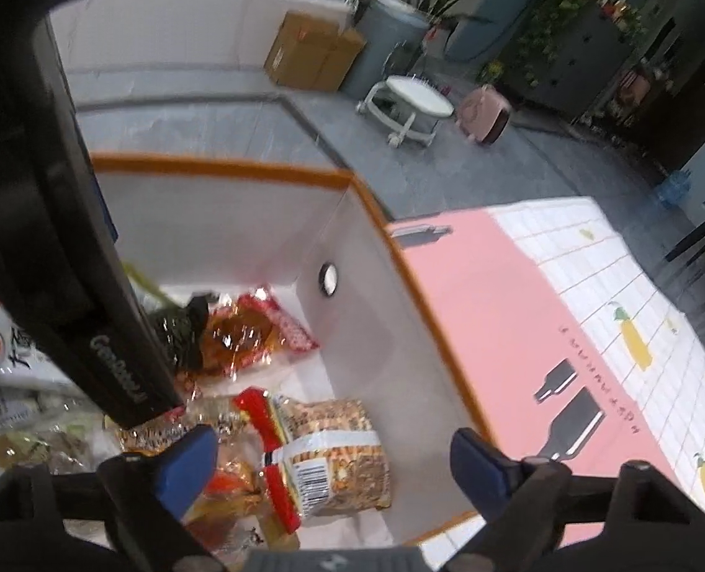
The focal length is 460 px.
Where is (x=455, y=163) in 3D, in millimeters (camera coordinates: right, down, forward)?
(400, -482, 1747)

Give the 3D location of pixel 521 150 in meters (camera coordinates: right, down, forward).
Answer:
(0.901, -0.732, 2.305)

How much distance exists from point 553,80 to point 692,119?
9.324ft

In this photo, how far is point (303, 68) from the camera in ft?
4.967

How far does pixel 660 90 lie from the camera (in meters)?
4.284

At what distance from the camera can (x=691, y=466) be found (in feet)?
1.633

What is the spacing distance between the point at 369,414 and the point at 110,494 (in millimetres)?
228

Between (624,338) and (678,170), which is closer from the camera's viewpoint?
(624,338)

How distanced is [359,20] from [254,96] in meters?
0.545

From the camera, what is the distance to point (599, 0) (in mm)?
2302

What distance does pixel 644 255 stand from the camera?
245.5cm

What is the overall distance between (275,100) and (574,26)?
7.171 feet

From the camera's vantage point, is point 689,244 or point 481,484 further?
point 689,244

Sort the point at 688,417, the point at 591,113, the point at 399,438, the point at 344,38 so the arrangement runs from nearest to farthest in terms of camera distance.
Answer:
1. the point at 399,438
2. the point at 688,417
3. the point at 344,38
4. the point at 591,113

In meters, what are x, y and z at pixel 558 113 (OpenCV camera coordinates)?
(1.709, -1.466, 3.428)

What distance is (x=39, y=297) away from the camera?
0.198 feet

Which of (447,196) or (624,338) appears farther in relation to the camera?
(447,196)

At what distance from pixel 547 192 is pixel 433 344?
2.098 meters

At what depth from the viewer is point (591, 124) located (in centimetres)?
400.8

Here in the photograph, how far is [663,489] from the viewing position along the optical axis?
0.069 metres

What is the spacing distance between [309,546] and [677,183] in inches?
197.53

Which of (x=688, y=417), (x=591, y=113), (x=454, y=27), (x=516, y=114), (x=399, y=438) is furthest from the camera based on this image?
(x=591, y=113)

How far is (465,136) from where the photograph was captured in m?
2.019
